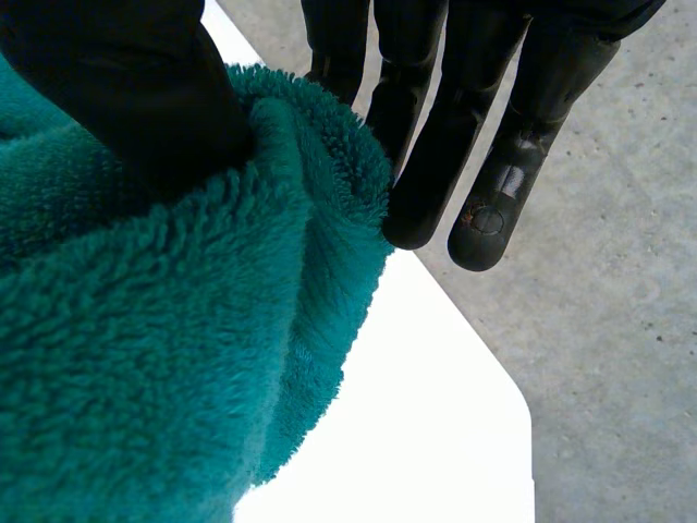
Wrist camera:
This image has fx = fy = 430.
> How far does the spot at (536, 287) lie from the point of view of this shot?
around 0.639 metres
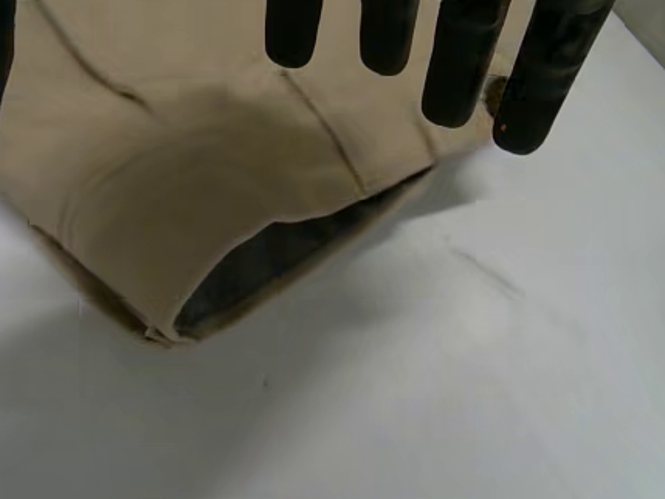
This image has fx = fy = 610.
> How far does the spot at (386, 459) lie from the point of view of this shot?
around 0.195 metres
